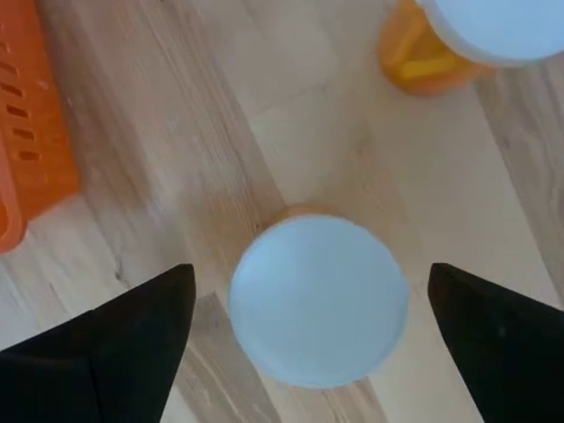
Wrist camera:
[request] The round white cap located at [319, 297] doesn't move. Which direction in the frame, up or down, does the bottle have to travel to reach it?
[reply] down
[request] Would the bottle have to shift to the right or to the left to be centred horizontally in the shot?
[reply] left
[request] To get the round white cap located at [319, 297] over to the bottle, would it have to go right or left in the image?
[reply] right
